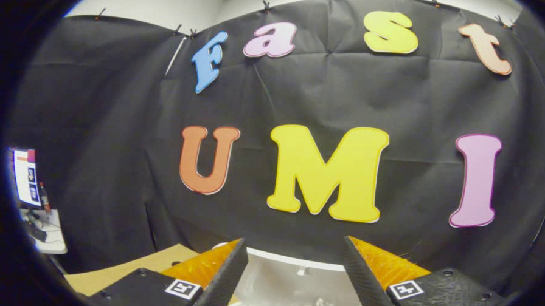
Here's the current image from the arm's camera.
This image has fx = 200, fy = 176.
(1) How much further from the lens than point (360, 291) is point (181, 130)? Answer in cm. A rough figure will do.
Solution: 78
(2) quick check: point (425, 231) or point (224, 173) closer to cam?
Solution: point (425, 231)
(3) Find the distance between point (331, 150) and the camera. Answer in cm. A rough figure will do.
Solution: 53
